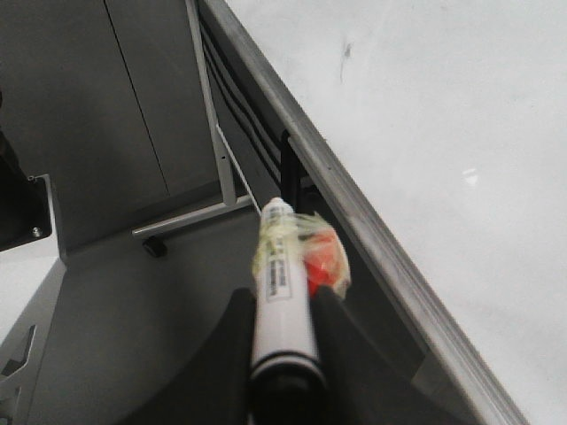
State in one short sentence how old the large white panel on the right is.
The photo doesn't show how old the white panel is.
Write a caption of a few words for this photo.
White cylinder beside a metal-edged white panel
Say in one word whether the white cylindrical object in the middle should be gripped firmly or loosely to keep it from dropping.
Firmly
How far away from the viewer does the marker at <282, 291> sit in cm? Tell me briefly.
Close to 10.3 centimetres.
